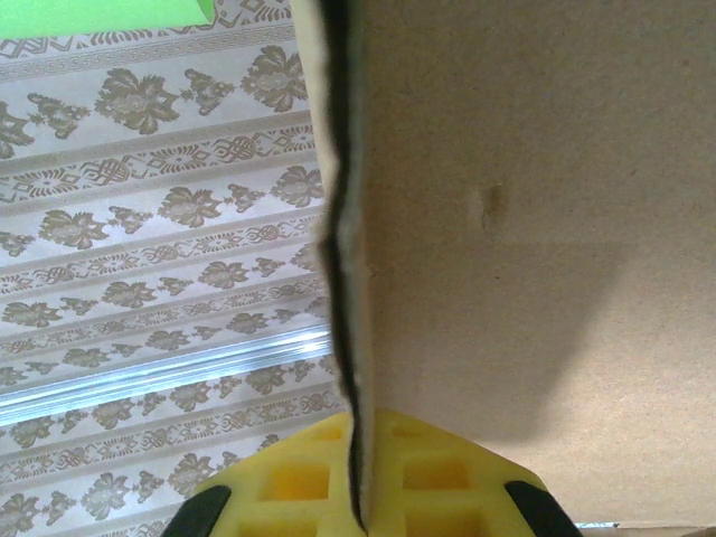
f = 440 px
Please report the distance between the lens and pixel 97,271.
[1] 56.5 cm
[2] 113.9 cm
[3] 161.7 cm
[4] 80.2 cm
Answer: 1
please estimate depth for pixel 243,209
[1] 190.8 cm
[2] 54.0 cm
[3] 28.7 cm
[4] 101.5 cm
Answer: 2
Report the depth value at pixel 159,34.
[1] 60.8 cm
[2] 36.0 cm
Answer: 2
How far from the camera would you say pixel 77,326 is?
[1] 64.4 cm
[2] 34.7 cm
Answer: 1
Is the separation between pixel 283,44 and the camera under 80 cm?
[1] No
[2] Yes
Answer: 2
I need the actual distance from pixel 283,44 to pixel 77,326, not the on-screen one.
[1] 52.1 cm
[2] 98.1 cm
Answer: 1
